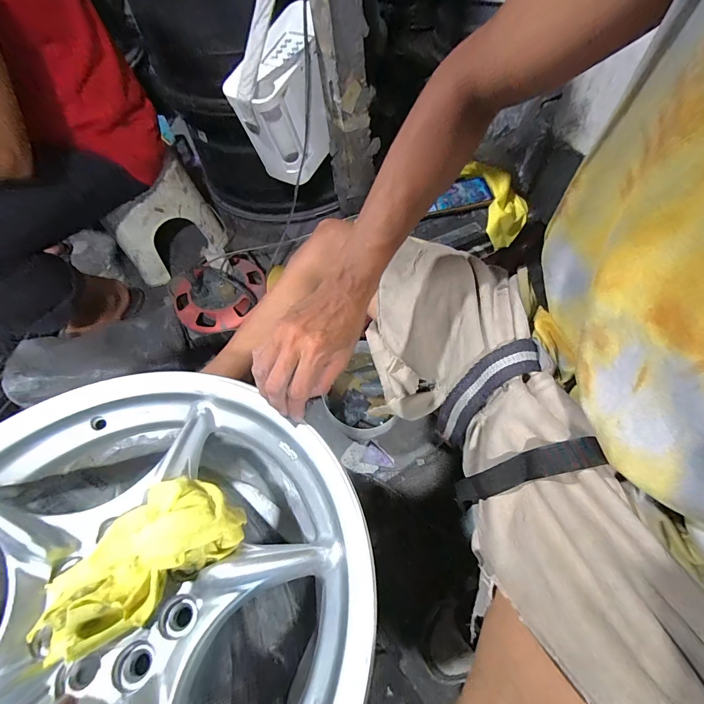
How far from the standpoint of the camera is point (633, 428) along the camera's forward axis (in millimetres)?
236

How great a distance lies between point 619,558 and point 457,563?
0.340 m

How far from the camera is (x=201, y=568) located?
30.2cm

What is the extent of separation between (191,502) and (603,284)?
0.367m

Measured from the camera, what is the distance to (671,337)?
22.0 centimetres

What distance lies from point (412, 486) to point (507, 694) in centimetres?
38.6

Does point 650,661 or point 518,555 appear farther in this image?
point 518,555

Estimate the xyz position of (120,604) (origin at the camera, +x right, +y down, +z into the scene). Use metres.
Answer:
(-0.185, 0.203, 0.283)

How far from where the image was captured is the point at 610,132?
0.227m

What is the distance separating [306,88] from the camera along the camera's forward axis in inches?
20.98

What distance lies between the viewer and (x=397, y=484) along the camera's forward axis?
0.626 metres

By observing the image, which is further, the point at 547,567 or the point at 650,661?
the point at 547,567

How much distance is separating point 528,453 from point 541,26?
323mm

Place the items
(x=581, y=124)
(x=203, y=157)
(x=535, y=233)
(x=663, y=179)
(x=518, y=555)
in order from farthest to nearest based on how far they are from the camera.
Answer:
(x=203, y=157)
(x=535, y=233)
(x=581, y=124)
(x=518, y=555)
(x=663, y=179)

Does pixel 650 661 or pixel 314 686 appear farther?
pixel 314 686

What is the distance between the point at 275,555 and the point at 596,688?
9.24 inches

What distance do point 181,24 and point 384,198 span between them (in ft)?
2.045

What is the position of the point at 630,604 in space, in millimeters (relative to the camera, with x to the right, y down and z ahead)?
(189, 171, 239)

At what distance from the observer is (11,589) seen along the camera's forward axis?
0.283 metres

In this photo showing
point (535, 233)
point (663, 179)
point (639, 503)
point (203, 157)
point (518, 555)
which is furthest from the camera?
point (203, 157)

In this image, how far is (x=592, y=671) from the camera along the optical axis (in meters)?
0.223

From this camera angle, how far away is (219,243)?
0.902m

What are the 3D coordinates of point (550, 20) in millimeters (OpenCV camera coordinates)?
(137, -229, 244)
